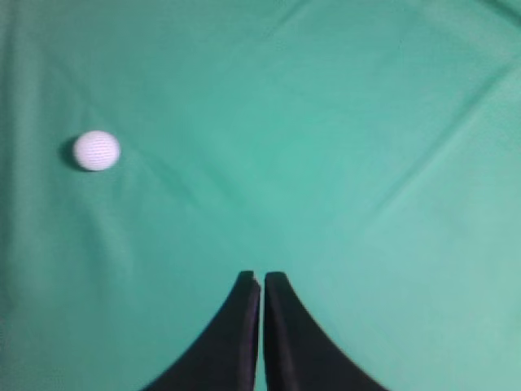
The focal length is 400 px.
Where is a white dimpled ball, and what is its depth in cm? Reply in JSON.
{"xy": [96, 150], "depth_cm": 42.8}
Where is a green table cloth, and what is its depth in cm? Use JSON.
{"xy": [330, 142], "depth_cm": 44.3}
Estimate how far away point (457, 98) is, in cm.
44.4
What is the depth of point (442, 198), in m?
0.418
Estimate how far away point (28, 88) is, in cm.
47.1
